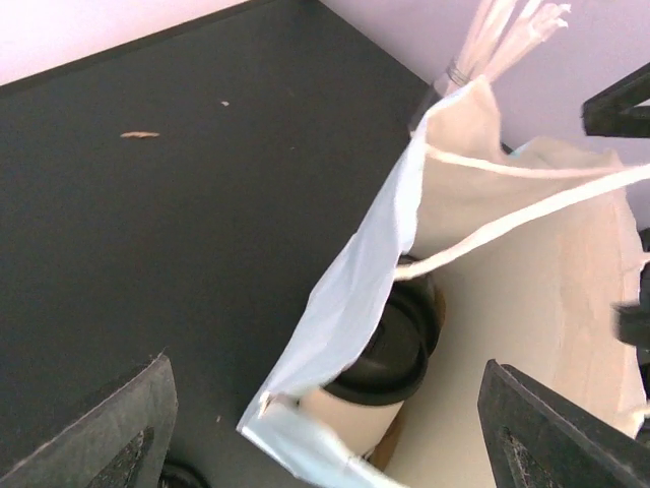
- What depth does the camera see the small tan fleck at (138, 135) at in centimetres?
- 47.5 cm
- Tell me if the point at (304, 142) is nearer to the camera than 30 cm. True or false?
- false
- Depth of the point at (299, 31) from the viewer in centimetres?
- 65.1 cm
- Tell which is farther away: the point at (98, 445) or the point at (304, 247).
- the point at (304, 247)
- Depth of the point at (27, 159) from the viewer in centimetres?
- 42.7 cm
- Can you tell how far the point at (51, 283) is from the camera in centimetres?
- 37.1 cm
- depth from camera for the point at (1, 165)
(Unit: centimetres)
- 41.6 cm
